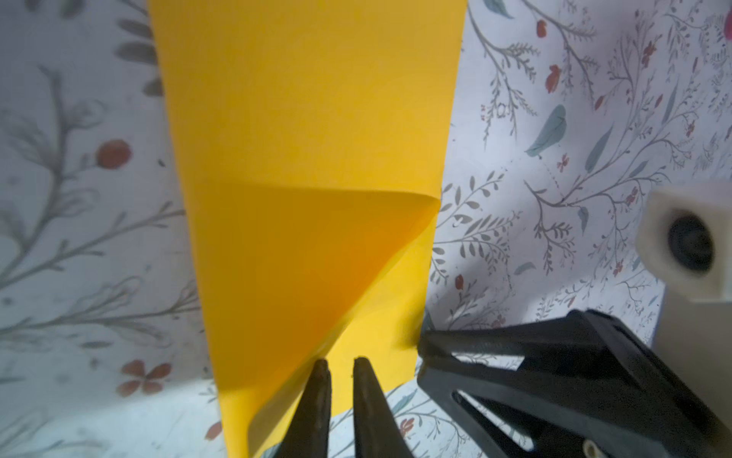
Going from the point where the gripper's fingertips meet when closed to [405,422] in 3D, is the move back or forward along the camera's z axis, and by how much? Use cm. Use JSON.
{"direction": "forward", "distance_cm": 6.4}

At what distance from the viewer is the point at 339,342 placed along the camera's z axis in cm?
11.2

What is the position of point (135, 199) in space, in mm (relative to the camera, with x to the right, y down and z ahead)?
(-55, -7, 67)

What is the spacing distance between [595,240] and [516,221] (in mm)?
119

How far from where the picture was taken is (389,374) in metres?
0.14

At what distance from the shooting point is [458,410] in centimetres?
11.8

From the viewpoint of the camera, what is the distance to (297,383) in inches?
3.96

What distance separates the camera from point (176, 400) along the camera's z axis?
8.8 cm

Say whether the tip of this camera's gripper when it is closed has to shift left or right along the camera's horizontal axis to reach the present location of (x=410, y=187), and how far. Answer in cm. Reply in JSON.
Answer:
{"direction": "right", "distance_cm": 2.8}

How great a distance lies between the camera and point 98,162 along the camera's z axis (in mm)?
62

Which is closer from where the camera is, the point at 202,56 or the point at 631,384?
the point at 202,56

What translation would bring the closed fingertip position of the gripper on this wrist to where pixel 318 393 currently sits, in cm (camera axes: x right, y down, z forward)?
(-0.7, -0.6, -1.9)

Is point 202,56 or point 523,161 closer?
point 202,56

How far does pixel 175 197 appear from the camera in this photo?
71mm

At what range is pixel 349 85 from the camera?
0.269 feet

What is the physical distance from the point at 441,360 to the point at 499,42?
0.13 m

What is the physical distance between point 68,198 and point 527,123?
0.577 ft

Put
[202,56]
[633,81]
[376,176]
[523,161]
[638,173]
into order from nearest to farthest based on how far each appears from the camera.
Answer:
1. [202,56]
2. [376,176]
3. [523,161]
4. [633,81]
5. [638,173]

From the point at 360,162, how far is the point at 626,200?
25.4 cm

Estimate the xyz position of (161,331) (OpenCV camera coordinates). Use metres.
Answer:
(-0.057, 0.030, 0.080)

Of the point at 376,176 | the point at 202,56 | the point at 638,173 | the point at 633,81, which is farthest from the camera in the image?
the point at 638,173

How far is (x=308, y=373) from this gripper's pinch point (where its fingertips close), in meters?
0.01

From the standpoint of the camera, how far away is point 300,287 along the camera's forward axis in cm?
9.5

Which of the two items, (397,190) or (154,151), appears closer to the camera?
(154,151)

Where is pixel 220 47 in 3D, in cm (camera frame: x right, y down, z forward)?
(-3.2, -4.3, 6.5)

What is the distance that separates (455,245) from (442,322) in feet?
0.15

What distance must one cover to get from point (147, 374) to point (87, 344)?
0.02 m
